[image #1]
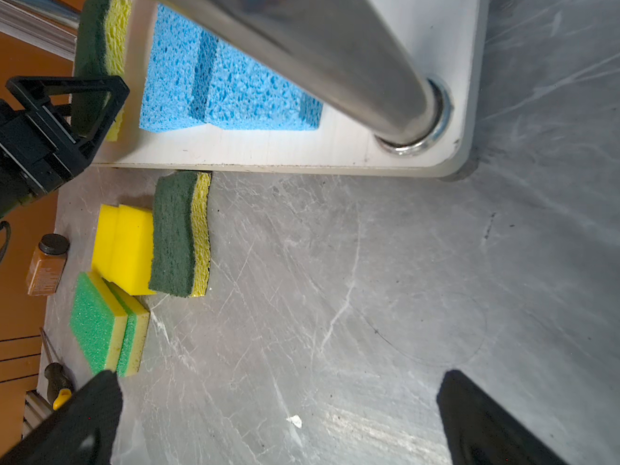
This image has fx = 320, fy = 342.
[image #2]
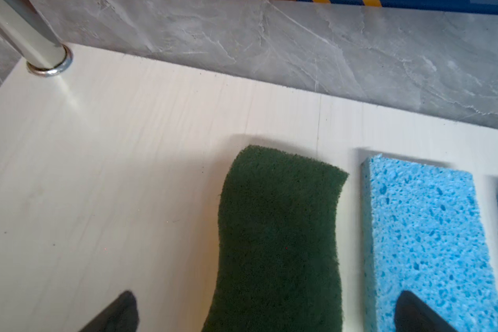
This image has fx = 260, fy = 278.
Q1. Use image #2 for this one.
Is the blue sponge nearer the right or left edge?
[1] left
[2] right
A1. 2

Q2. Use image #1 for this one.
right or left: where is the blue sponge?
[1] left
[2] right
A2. 1

